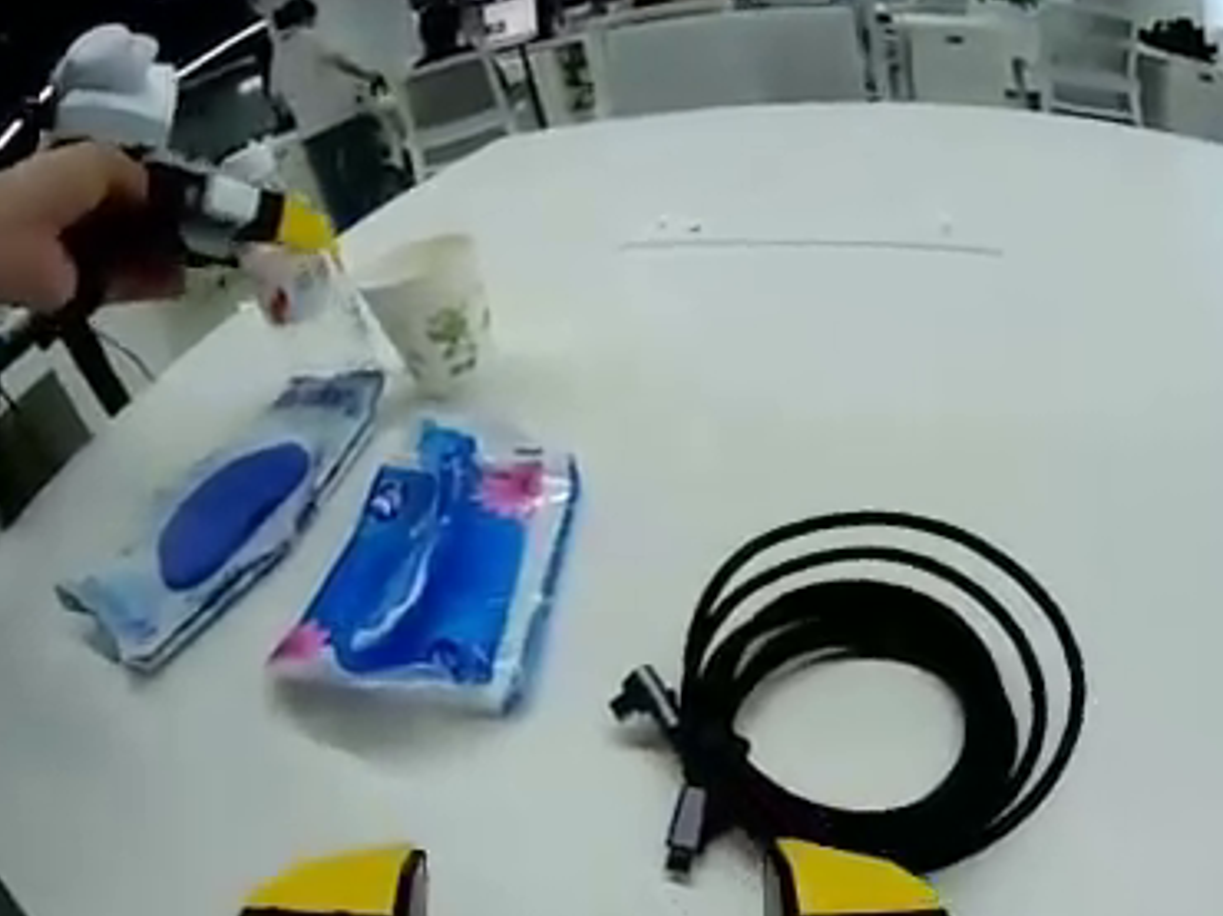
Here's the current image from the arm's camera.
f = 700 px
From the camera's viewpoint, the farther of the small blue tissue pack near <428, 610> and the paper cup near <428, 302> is the paper cup.
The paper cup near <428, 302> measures 0.059 m across.
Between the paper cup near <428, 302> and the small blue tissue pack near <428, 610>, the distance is 0.185 m.
